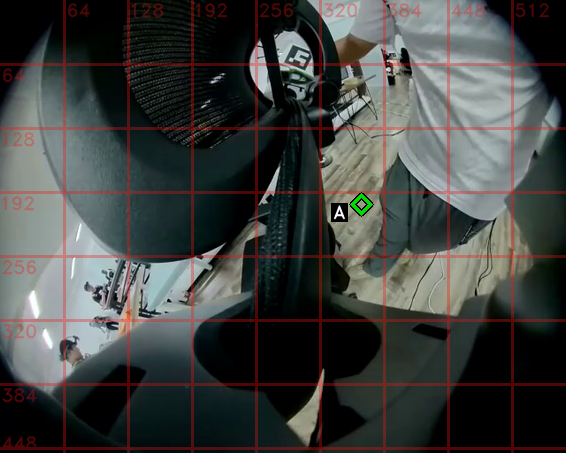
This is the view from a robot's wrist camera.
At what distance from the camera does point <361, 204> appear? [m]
approx. 1.48 meters
